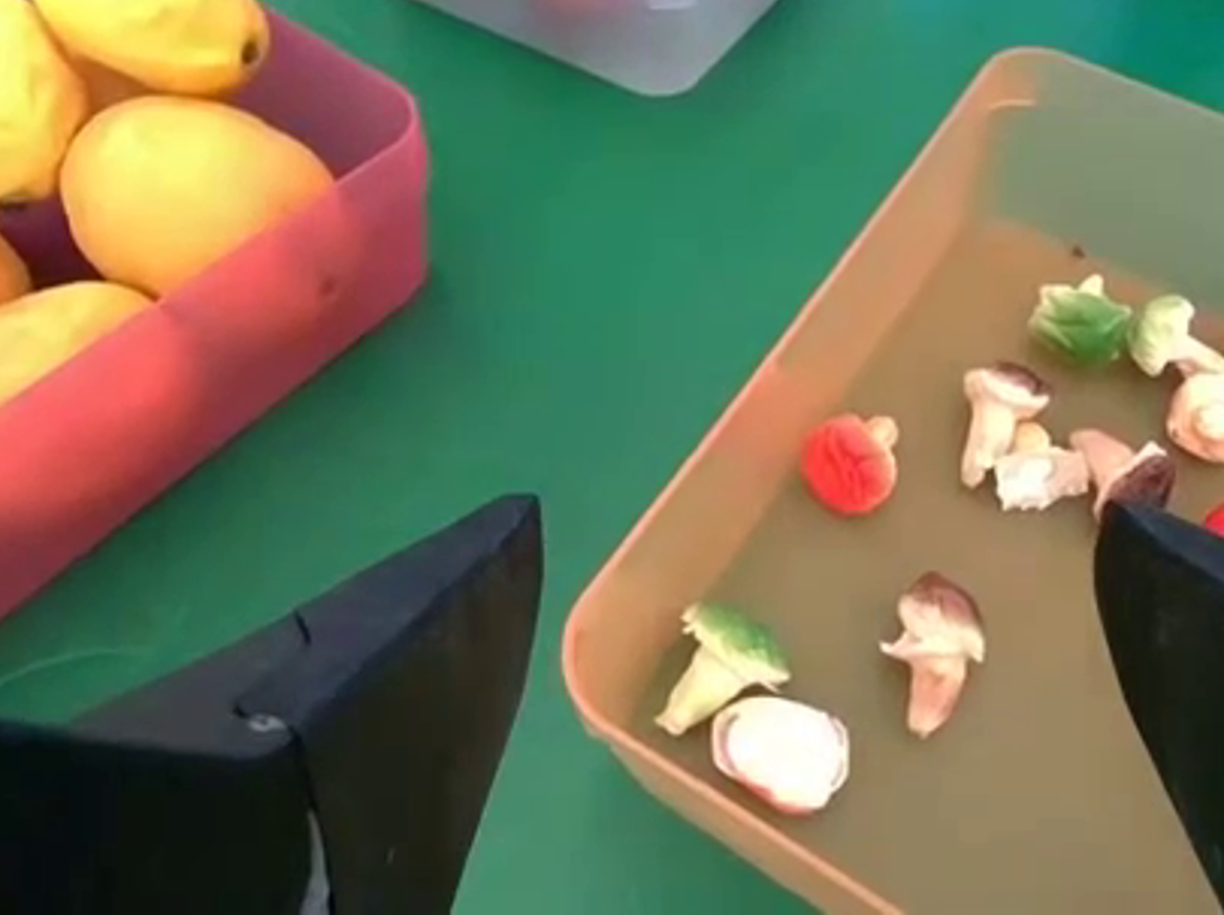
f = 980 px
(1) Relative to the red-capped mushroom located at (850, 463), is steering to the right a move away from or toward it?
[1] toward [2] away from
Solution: [1]
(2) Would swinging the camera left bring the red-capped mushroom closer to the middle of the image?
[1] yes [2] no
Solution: [2]
